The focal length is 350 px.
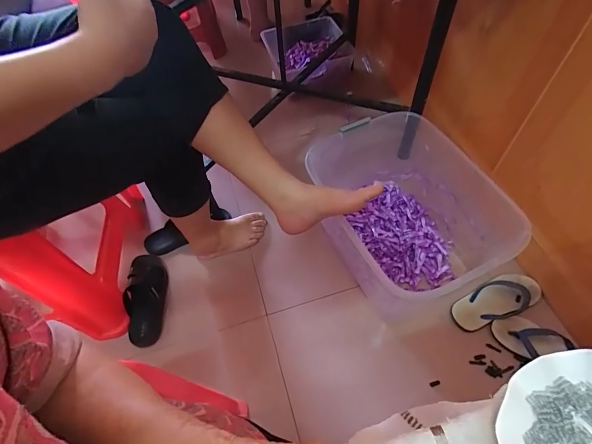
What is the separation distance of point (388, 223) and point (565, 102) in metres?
0.457

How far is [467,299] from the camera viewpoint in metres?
0.876

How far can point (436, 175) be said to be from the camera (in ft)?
3.716

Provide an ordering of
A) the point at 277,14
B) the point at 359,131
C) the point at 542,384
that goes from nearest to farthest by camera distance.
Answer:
the point at 542,384 < the point at 277,14 < the point at 359,131

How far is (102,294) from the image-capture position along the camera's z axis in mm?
842

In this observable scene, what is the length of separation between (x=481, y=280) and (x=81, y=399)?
2.945ft

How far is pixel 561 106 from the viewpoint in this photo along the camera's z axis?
672 millimetres

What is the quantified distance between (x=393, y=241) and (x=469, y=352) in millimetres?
314

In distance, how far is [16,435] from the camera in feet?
0.636

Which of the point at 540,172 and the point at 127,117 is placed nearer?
the point at 127,117

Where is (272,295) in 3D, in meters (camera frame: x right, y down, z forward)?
(-0.061, 0.196, 0.926)

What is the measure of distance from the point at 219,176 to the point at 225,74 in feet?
1.032

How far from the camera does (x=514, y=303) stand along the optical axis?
0.859m

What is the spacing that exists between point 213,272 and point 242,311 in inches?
5.84

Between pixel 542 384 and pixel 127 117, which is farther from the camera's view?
pixel 127 117

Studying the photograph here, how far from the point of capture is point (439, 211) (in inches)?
39.38

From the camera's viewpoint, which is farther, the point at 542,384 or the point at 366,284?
the point at 366,284

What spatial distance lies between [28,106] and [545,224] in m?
0.956

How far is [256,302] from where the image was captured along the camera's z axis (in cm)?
91.9

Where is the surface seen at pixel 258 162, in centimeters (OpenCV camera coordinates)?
(-7.0, -11.1, 65.5)

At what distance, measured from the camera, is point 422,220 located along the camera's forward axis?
97.3 cm

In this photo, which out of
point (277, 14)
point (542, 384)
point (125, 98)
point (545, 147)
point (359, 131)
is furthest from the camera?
point (359, 131)

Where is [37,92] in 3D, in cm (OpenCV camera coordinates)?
(-24.0, -12.0, 32.6)
